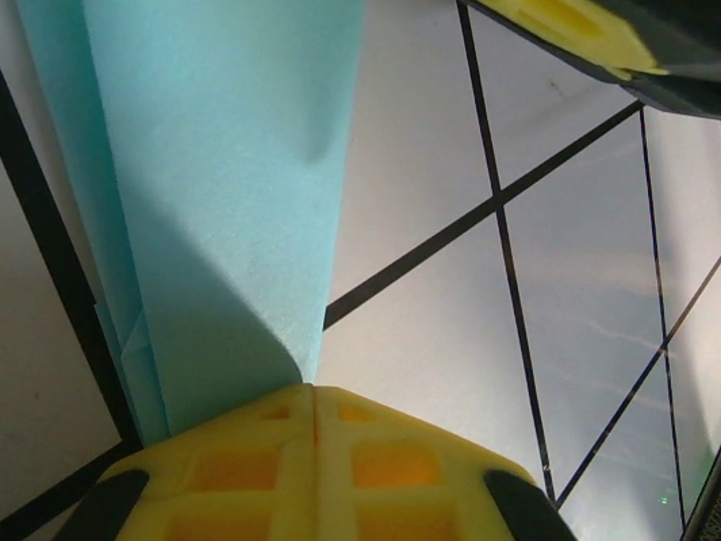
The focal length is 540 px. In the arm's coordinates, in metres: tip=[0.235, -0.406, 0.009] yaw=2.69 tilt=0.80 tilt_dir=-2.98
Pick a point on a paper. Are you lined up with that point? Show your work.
Paper: pixel (221, 162)
Where the gripper would land if it went straight down: (297, 409)
Error right in the picture ≈ -0.018 m
Error up in the picture ≈ 0.044 m
Picture right, in the arm's axes = (cos(yaw), sin(yaw)) = (cos(2.69), sin(2.69)) = (-0.900, 0.436)
Picture up, in the arm's axes = (-sin(yaw), cos(yaw)) = (-0.436, -0.900)
Move = error right × picture right + error up × picture up = -0.018 × (-0.900, 0.436) + 0.044 × (-0.436, -0.900) = (-0.003, -0.047) m
Target = tip + move = (0.235, -0.406) + (-0.003, -0.047) = (0.232, -0.453) m
Length of the move = √((-0.003)² + (-0.047)²) = 0.047 m
Lined up (within 0.02 m)? 0.047 ≥ 0.02, so no
